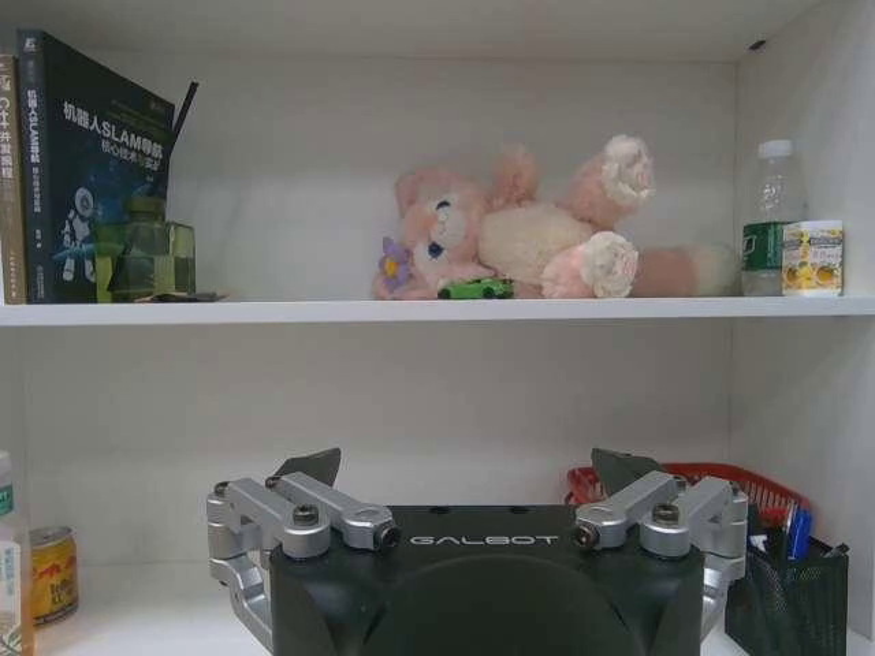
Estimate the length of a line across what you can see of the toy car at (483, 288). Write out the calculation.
True span ≈ 7.7 cm
Endpoints: (440, 290), (513, 287)
Span in the image = sqrt((513 - 440)^2 + (290 - 287)^2) = 73 px
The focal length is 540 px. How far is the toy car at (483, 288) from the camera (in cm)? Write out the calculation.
Depth = focal length * true span / span in the image = 540 * 7.7 / 73 = 57.0 cm
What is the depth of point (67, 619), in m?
0.589
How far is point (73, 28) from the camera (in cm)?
62.0
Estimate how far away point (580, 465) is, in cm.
74.9
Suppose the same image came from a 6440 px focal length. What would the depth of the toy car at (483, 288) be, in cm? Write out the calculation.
Depth = focal length * true span / span in the image = 6440 * 7.7 / 73 = 679.3 cm
